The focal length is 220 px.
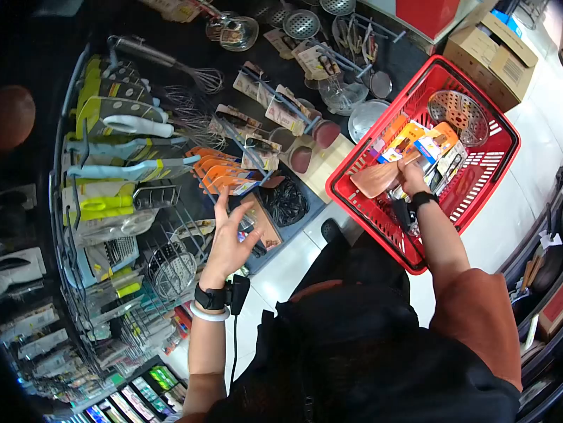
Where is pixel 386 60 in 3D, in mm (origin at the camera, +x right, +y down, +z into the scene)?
(323, -482, 507)

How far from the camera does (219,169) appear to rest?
0.514 metres

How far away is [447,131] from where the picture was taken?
1.540 feet

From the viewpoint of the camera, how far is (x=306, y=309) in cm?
29.6

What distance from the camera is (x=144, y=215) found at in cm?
45.6

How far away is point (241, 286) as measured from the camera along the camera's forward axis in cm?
34.9

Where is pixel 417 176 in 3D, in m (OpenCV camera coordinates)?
(0.303, -0.077, 0.412)

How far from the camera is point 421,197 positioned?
0.384 meters

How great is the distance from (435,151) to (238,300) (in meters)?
0.587

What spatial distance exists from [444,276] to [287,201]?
2.784ft

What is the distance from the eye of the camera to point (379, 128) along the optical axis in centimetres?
42.5

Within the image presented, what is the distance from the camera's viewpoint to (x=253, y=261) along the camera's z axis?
1.247 metres

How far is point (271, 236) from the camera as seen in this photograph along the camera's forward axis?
1.173 meters

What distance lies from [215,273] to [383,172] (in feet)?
1.479

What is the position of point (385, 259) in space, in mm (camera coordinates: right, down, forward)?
(230, 108, 434)

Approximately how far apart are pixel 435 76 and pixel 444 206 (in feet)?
1.276

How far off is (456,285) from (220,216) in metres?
0.376
